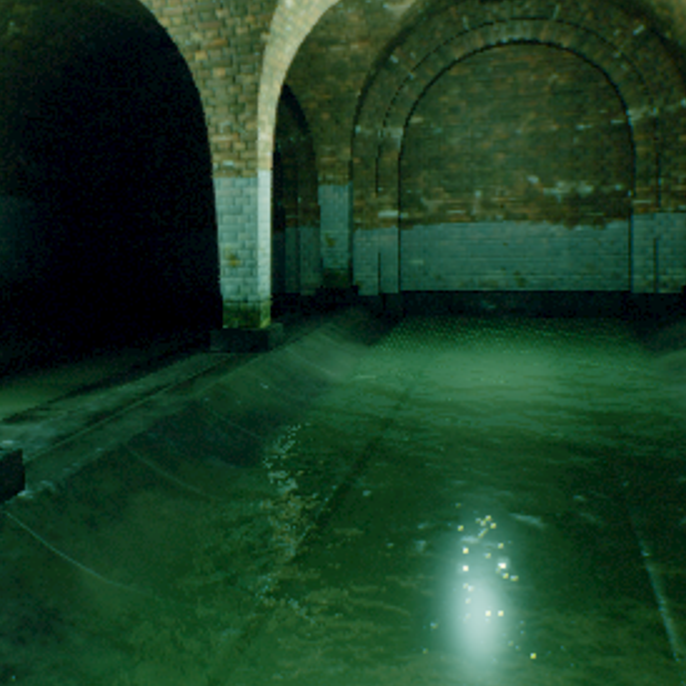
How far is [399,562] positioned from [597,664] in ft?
3.86

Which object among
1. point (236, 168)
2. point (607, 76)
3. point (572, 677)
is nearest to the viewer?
point (572, 677)

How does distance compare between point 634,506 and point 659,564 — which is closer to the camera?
point 659,564

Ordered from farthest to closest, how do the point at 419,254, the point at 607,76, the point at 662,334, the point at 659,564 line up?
the point at 419,254 > the point at 607,76 > the point at 662,334 > the point at 659,564

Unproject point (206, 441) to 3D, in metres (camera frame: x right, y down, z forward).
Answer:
(-1.01, 0.70, 5.66)

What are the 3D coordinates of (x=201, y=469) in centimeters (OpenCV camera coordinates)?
(-96, 83, 522)

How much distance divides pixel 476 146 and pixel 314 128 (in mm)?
2461

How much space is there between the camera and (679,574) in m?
4.22

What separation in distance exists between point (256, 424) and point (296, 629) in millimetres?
2721

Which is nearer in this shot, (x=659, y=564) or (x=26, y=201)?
(x=659, y=564)

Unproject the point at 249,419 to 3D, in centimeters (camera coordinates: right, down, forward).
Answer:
(-79, 60, 639)

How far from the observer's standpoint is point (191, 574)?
3936mm

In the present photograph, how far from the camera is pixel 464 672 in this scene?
11.5 feet

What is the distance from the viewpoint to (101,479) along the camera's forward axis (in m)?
4.50

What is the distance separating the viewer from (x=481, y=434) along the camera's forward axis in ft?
23.3

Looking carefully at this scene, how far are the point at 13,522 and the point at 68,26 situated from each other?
9.27 m

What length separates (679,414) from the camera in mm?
7079

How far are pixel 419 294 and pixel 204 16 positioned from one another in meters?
6.52

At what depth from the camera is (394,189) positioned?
12.7m

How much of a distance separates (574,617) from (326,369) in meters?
4.85

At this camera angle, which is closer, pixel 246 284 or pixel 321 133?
pixel 246 284

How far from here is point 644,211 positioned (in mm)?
12140

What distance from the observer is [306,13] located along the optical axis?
824 centimetres
